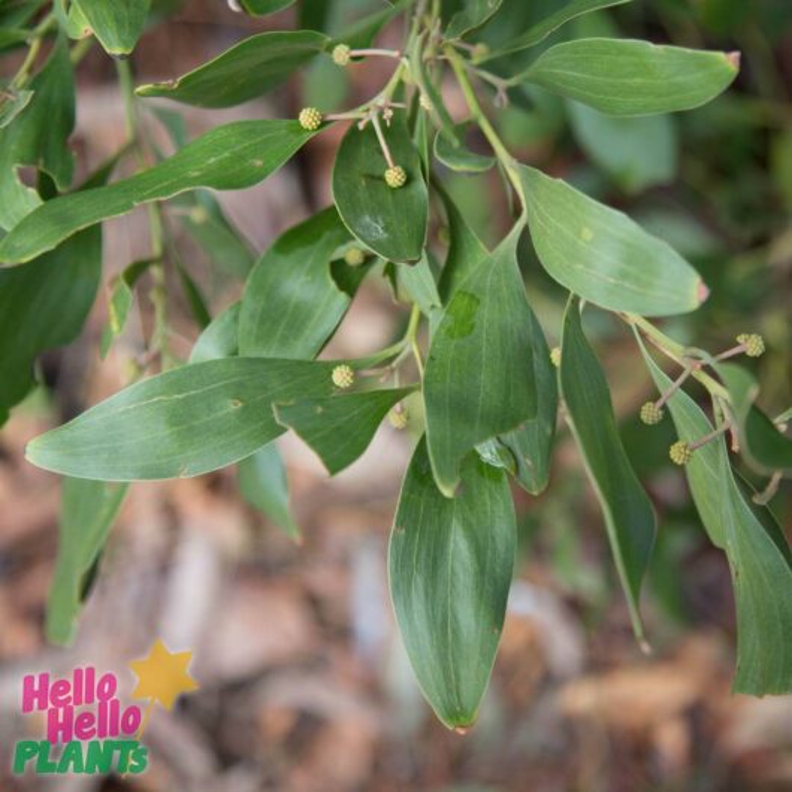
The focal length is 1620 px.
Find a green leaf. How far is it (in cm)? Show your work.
Position in the image: (607, 462)
Edges: (571, 301), (643, 635)
Size in pixels = sqrt((643 - 571)**2 + (635 - 301)**2) = 342 px
Real size ~ 8.0 cm
Depth = focal length * real size / size in pixels = 1620 * 8.0 / 342 = 37.9 cm
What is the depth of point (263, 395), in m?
0.404
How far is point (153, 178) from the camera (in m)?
0.392
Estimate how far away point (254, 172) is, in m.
0.402
